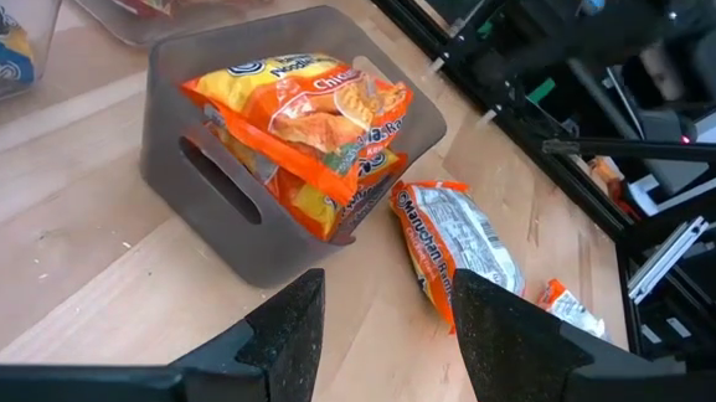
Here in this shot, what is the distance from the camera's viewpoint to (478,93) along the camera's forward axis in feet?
1.965

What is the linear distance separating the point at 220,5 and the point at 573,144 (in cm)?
50.4

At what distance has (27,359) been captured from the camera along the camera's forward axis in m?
0.168

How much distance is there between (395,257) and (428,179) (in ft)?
0.408

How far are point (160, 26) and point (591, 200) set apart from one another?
0.626 meters

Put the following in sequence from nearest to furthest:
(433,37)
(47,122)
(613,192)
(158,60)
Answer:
(158,60), (47,122), (433,37), (613,192)

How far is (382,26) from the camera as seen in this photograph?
1.860 ft

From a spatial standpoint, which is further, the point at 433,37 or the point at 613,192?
the point at 613,192

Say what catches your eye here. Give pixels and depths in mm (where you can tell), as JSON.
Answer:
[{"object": "dark grey bin", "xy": [217, 222], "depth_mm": 223}, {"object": "top packet", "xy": [309, 117]}]

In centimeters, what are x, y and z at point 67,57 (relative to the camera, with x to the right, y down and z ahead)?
(-18.8, -9.3, 25.7)

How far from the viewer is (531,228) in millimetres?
505

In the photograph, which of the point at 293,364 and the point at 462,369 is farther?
the point at 462,369

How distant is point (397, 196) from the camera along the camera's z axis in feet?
1.132

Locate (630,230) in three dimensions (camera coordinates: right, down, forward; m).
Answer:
(0.432, 0.047, 0.638)

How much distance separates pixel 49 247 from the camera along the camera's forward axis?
0.195 metres

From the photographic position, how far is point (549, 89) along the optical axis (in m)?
0.955

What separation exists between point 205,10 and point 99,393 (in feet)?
1.225

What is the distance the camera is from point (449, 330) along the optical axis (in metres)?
0.323
